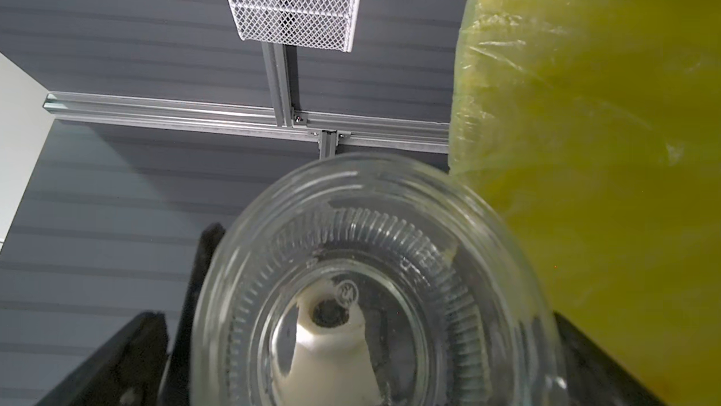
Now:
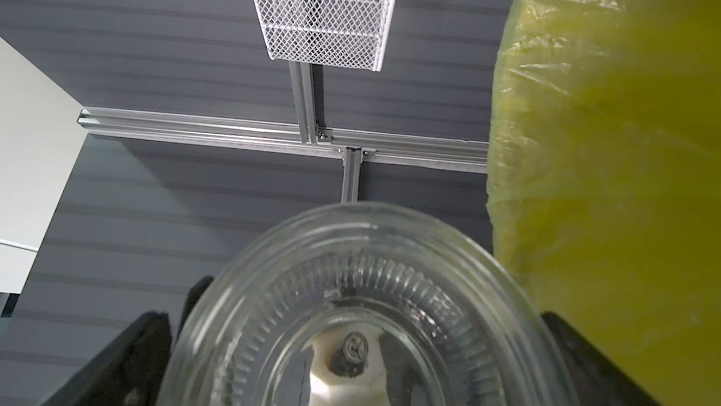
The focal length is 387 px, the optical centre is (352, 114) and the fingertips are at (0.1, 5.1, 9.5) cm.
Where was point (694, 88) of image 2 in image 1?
[636, 63]
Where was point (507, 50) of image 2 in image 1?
[468, 28]
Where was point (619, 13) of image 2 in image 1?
out of view
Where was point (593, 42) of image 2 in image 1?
[546, 20]
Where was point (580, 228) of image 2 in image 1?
[532, 195]
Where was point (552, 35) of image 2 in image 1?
[508, 13]
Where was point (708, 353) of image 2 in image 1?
[640, 302]
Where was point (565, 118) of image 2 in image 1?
[520, 93]
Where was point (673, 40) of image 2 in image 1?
[617, 18]
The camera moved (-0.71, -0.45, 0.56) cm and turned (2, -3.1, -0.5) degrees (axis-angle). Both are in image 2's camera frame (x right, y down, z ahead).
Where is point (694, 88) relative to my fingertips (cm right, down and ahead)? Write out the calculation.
Same point in image 1: (636, 63)
Lens distortion: small
With the camera's turn undone = (636, 63) rotated by (-2, 3.1, 0.5) degrees = (669, 77)
Disparity in x = 669 - 694 = -25 px
Pixels from centre = 669 - 352 = 317 px
Depth = (focal length * move right - pixels from centre * move ahead) / disparity = (387 * (-0.71) - 317 * 0.56) / (-25) = (-274.77 - 177.52) / (-25) = -452.29 / (-25) = 18.1 cm
Right of the camera = (x - centre x) * depth / focal length = (694 - 352) * 18.1 / 387 = 16.0 cm
Down from the camera = (y - centre y) * depth / focal length = (88 - 114) * 18.1 / 387 = -1.2 cm
Offset = (right, down, depth) - fingertips = (16.0, -1.2, 18.1) - (0.1, 5.1, 9.5) = (15.9, -6.3, 8.6) cm
Between the fingers? no
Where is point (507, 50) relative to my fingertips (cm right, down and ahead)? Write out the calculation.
Same point in image 1: (468, 28)
Lens distortion: small
With the camera's turn undone = (468, 28) rotated by (-2, 3.1, 0.5) degrees = (491, 42)
Disparity in x = 491 - 507 = -16 px
Pixels from centre = 491 - 352 = 139 px
Depth = (focal length * move right - pixels from centre * move ahead) / disparity = (387 * (-0.71) - 139 * 0.56) / (-16) = (-274.77 - 77.84) / (-16) = -352.61 / (-16) = 22.0 cm
Right of the camera ~ 8.9 cm
Down from the camera ~ -3.4 cm
Offset = (right, down, depth) - fingertips = (8.9, -3.4, 22.0) - (0.1, 5.1, 9.5) = (8.8, -8.5, 12.5) cm
Between the fingers? no
